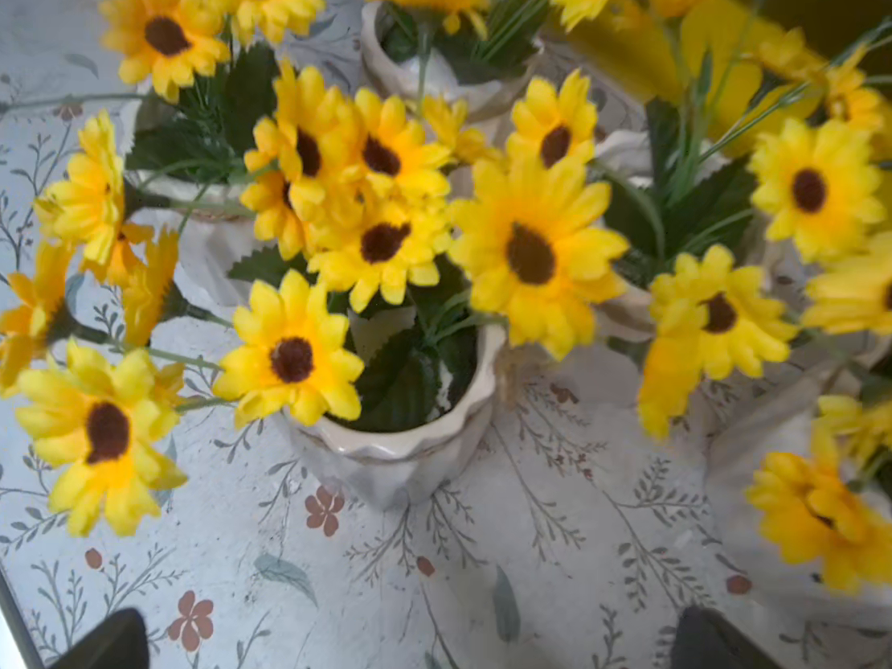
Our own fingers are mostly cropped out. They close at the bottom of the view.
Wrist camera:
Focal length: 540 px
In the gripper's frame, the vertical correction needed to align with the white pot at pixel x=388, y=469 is 27 mm down.
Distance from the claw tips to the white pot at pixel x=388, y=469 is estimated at 82 mm.
